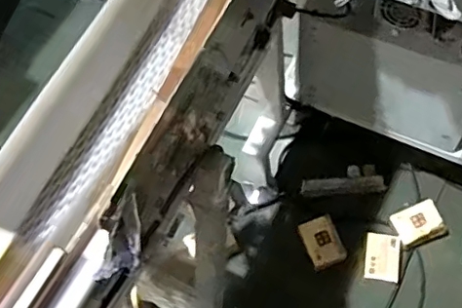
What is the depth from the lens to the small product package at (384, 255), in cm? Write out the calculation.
Edge pixels: (382, 233), (382, 281)
True span parallel to the image plane: about 12.4 cm
Span in the image = 281 - 233 = 48 px
Focal length: about 570 px
Distance from the camera = focal length * true span / span in the image = 570 * 12.4 / 48 = 147.2 cm
